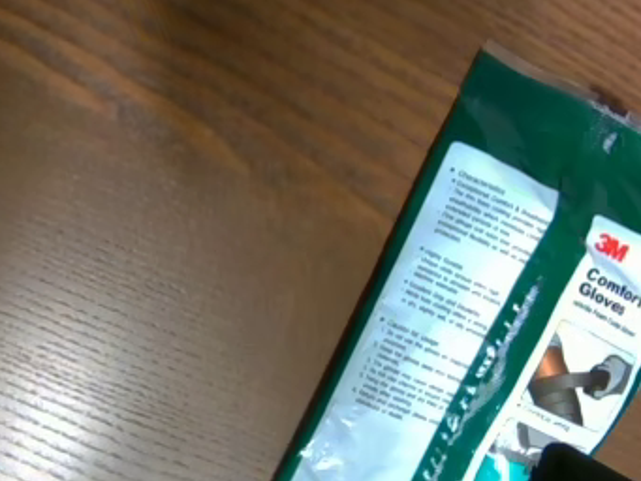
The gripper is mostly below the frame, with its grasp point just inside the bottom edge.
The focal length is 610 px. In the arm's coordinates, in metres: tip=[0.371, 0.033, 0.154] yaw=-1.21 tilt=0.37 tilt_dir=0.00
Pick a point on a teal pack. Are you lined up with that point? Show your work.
Teal pack: pixel (566, 218)
Spot straight below the gripper: (195, 299)
Offset right in the image ≈ 0.154 m
Offset up in the image ≈ 0.035 m
Image right, in the arm's axes = (cos(yaw), sin(yaw)) = (cos(-1.21), sin(-1.21)) = (0.353, -0.936)
Image up, in the arm's axes = (-sin(yaw), cos(yaw)) = (0.936, 0.353)
Move = offset right × image right + offset up × image up = 0.154 × (0.353, -0.936) + 0.035 × (0.936, 0.353) = (0.087, -0.132) m
Goal = tip + move = (0.371, 0.033) + (0.087, -0.132) = (0.458, -0.099) m
Length of the move = √(0.087² + (-0.132)²) = 0.158 m
Lined up (within 0.02 m)? 0.158 ≥ 0.02, so no
